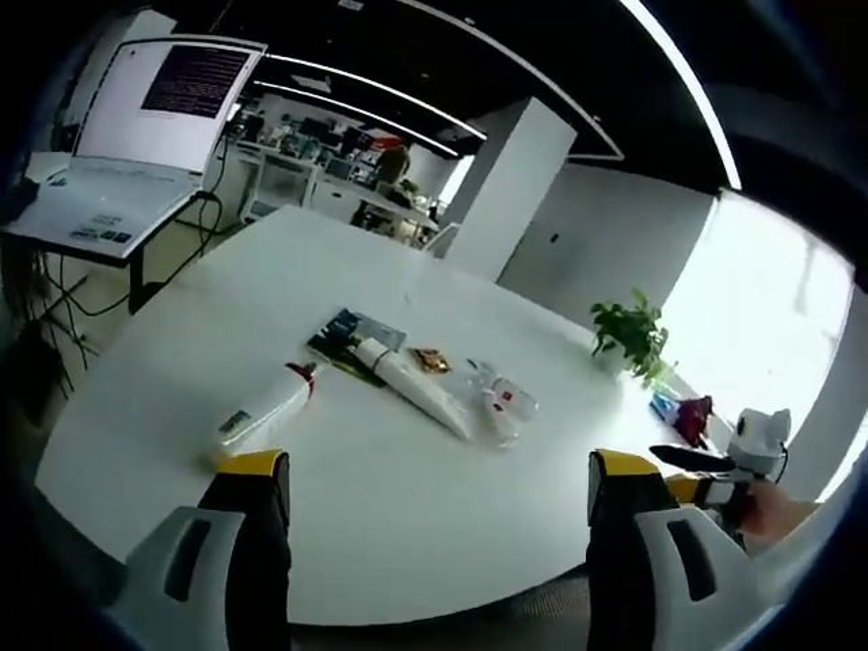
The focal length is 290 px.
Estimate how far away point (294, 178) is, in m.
1.55
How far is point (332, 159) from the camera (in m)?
3.49
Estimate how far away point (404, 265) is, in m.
0.91
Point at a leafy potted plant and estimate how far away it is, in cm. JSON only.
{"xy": [631, 339], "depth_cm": 92.6}
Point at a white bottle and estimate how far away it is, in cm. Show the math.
Pixel: (393, 369)
Edges: (359, 344), (467, 425)
Size in the image = √((467 − 359)² + (425 − 344)²) = 135 px
True size ≈ 18.0 cm
Distance from the camera = focal length × true size / size in the image = 290 × 18.0 / 135 = 38.7 cm
